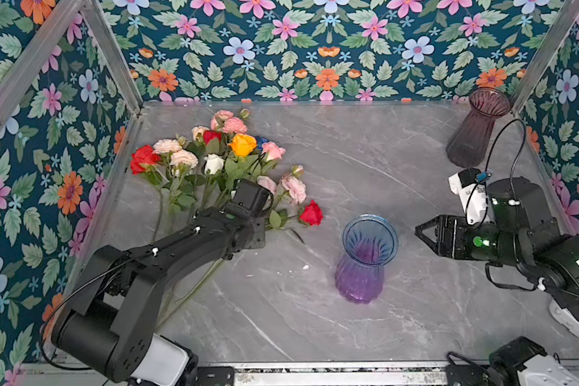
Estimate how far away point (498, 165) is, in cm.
108.6
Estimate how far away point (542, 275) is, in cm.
48.5
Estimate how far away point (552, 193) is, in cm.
108.2
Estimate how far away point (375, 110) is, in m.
1.208
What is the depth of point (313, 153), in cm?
110.7
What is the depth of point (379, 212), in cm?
100.1
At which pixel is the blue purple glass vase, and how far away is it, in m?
(371, 241), 0.770 m
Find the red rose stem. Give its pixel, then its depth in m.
(311, 215), 0.945 m
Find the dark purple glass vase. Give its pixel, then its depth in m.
(468, 146), 1.062 m
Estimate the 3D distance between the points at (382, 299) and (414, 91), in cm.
64.2
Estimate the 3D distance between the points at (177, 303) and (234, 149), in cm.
38.0
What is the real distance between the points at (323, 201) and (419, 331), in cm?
36.1
